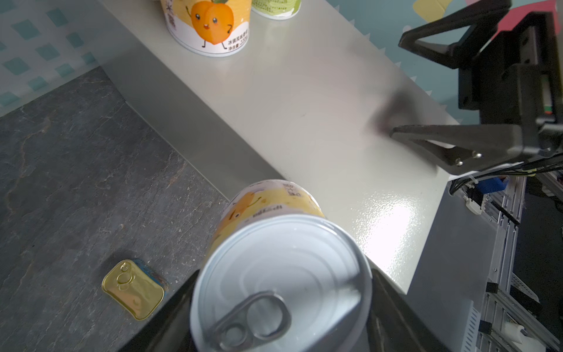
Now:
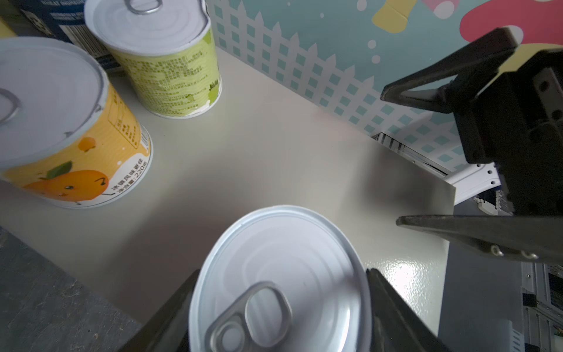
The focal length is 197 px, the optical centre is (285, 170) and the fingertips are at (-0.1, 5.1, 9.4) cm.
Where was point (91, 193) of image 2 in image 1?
[218, 37]
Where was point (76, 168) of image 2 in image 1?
[229, 2]
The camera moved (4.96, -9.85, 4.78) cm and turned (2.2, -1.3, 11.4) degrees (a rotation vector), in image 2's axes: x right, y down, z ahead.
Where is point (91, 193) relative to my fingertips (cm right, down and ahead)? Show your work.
Same point in image 1: (218, 37)
Lens distortion: small, but non-square pixels can throw off triangulation
Depth by eye ≈ 12.2 cm
Right of the camera = (x - centre x) · depth / focal length = (91 - 285) · 12.2 / 197 = -12.0 cm
Down from the camera = (y - centre y) · depth / focal length = (193 - 170) · 12.2 / 197 = 1.4 cm
Offset = (right, down, depth) - fingertips = (-12.0, 1.4, 12.2) - (-0.1, 5.1, 9.4) = (-11.9, -3.7, 2.8) cm
Would the fingertips close on that exact spot? no
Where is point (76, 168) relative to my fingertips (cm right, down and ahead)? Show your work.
Same point in image 1: (229, 2)
Lens distortion: small, but non-square pixels can throw off triangulation
Depth by eye ≈ 10.2 cm
Right of the camera = (x - centre x) · depth / focal length = (76 - 285) · 10.2 / 197 = -10.8 cm
Down from the camera = (y - centre y) · depth / focal length = (168 - 170) · 10.2 / 197 = -0.1 cm
Offset = (right, down, depth) - fingertips = (-10.8, -0.1, 10.2) - (-0.1, 5.1, 9.4) = (-10.7, -5.2, 0.8) cm
Would the fingertips close on that exact spot? no
